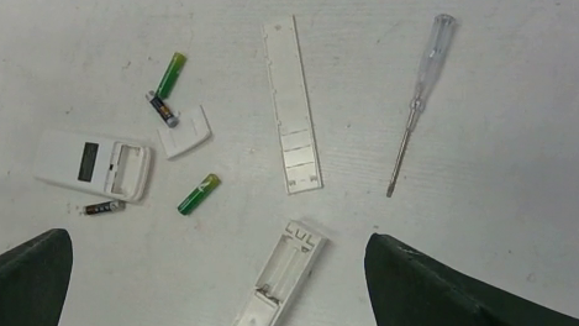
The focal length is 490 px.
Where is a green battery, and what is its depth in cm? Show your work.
Pixel: (210, 182)
Edge pixels: (180, 212), (217, 176)
Size in pixels = sqrt((217 - 180)**2 + (212 - 176)**2) = 52 px
Actual size ~ 4.5 cm
Depth = focal length * actual size / size in pixels = 490 * 4.5 / 52 = 42.4 cm
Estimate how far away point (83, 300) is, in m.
0.457
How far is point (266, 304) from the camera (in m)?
0.358
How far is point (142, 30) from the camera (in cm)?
47.2
